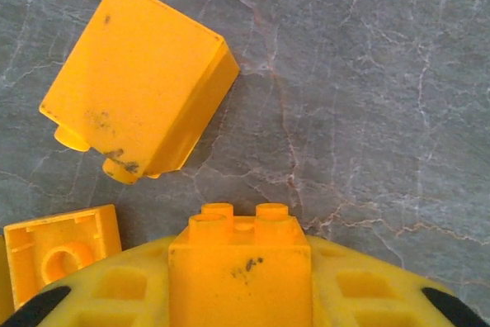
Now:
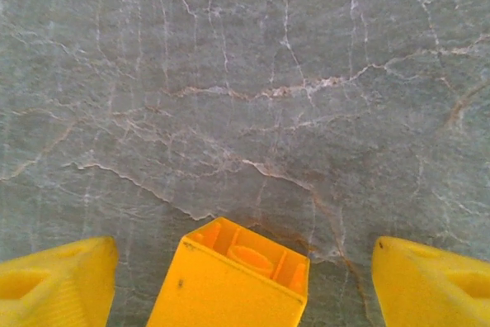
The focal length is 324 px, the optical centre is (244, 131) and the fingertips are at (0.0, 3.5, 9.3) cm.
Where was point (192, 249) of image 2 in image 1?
out of view
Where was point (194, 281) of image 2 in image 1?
[120, 17]
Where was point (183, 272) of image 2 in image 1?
[111, 9]
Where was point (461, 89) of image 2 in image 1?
out of view
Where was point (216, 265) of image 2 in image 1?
[144, 3]
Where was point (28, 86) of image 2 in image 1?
out of view
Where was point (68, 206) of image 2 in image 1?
[8, 4]
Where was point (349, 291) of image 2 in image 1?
[271, 102]
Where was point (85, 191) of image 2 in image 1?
out of view
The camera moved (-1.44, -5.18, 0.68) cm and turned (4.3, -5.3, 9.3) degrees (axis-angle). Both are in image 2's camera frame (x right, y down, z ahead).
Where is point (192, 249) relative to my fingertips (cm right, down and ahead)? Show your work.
In image 1: out of view, so can't triangulate
Estimated depth: about 7.5 cm
Right of the camera = (x - centre x) * depth / focal length = (192 - 244) * 7.5 / 324 = -1.2 cm
Down from the camera = (y - centre y) * depth / focal length = (249 - 131) * 7.5 / 324 = 2.7 cm
From the fingertips = (right, down, depth) - fingertips = (-1.2, 2.7, 7.5) - (0.0, 3.5, 9.3) = (-1.2, -0.8, -1.8) cm
Between the fingers? maybe
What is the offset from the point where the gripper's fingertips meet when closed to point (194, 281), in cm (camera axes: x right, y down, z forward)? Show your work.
In image 1: (120, 17)
Lens distortion: small
Corrected for the turn = (120, 17) rotated by (-4.3, 5.3, -9.3) degrees = (142, 65)
Shift in y = 65 - 281 = -216 px
Pixels from centre = 65 - 131 = -66 px
Depth = (focal length * move down - pixels from centre * move ahead) / shift = (324 * (-5.18) - (-66) * 0.68) / (-216) = (-1678.32 - (-44.88)) / (-216) = -1633.44 / (-216) = 7.6 cm
Right of the camera = (x - centre x) * depth / focal length = (194 - 244) * 7.6 / 324 = -1.2 cm
Down from the camera = (y - centre y) * depth / focal length = (281 - 131) * 7.6 / 324 = 3.5 cm
From the fingertips = (right, down, depth) - fingertips = (-1.2, 3.5, 7.6) - (0.0, 3.5, 9.3) = (-1.2, 0.0, -1.7) cm
Between the fingers? yes
